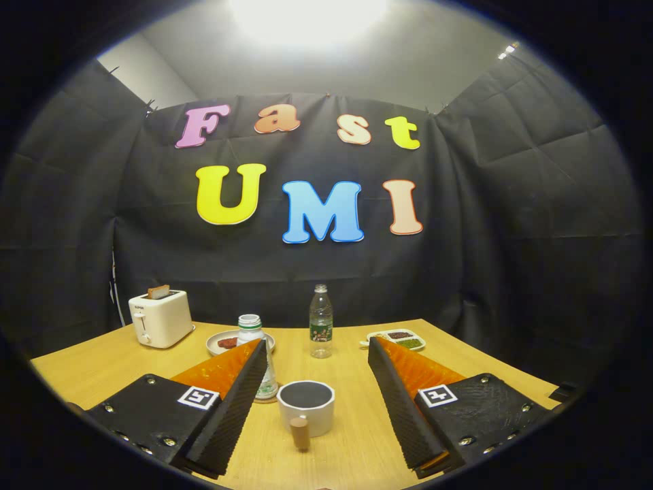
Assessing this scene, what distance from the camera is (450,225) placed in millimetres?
887

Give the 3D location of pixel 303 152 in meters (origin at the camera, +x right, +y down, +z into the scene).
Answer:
(-0.093, -0.440, 0.853)

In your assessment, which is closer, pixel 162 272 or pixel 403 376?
pixel 403 376

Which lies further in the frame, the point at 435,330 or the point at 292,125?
the point at 292,125

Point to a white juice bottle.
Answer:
[252, 330]

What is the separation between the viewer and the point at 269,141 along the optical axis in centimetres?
83.7

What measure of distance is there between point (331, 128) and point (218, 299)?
0.955m

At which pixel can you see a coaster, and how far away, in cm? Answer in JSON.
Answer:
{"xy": [266, 401], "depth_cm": 28.3}

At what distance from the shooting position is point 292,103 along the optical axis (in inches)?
34.00

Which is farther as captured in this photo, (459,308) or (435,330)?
(459,308)

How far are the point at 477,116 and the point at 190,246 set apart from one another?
4.931 ft

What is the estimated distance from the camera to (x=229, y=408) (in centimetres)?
5.8

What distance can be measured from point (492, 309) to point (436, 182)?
70.6 cm

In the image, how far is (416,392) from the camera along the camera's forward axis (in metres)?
0.068

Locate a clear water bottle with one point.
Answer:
[322, 321]

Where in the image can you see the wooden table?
[83,382]

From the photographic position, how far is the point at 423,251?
885mm

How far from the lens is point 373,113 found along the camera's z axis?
2.999ft

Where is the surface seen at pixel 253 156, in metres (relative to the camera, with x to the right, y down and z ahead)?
(-0.300, -0.426, 0.825)

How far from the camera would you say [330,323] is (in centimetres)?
50.1

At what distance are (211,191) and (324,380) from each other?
0.839 meters
